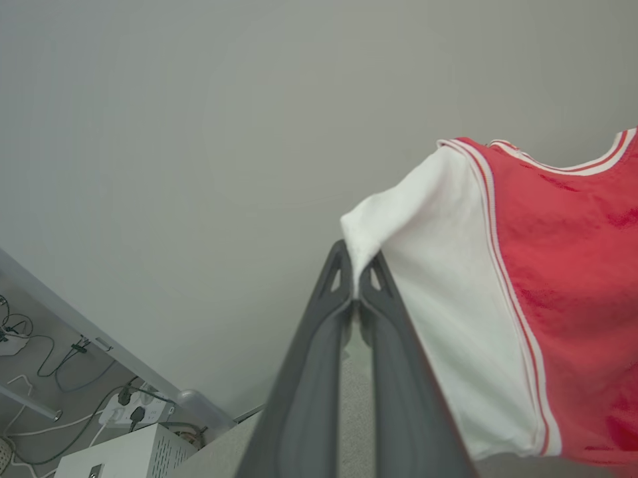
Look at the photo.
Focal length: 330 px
Operator: Give a pixel on a white box, and its distance along the optical axis in inches.
Robot: (x=123, y=455), 27.9 inches
